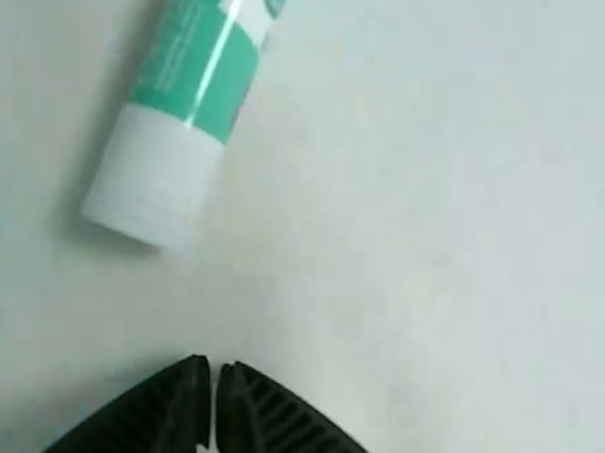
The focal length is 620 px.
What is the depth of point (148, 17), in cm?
14.1
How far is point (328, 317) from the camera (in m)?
0.14
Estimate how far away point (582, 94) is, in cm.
13.5
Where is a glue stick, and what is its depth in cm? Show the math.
Location: (194, 89)
Endpoints: (140, 71), (237, 111)
Apparent size = sqrt((237 - 140)^2 + (111 - 71)^2) = 105 px
Actual size ≈ 2.3 cm
Depth = focal length * actual size / apparent size = 620 * 2.3 / 105 = 13.6 cm
